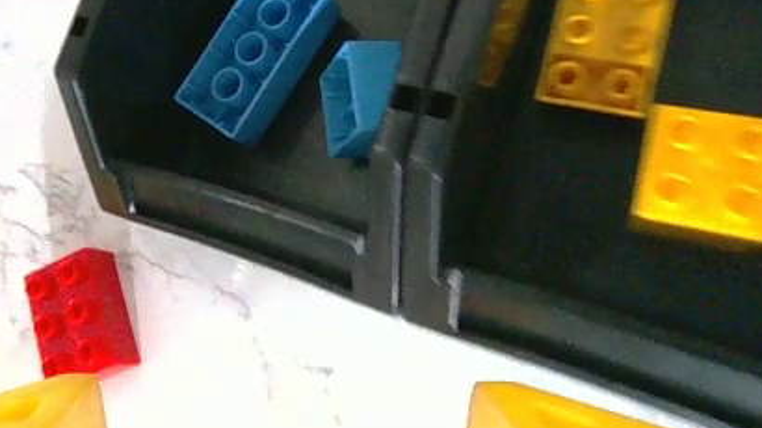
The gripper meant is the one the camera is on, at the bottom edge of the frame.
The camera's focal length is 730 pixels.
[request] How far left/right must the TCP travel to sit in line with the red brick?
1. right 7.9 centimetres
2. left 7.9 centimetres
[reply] 2
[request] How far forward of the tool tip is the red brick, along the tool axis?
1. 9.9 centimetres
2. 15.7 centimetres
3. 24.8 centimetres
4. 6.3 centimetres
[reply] 2
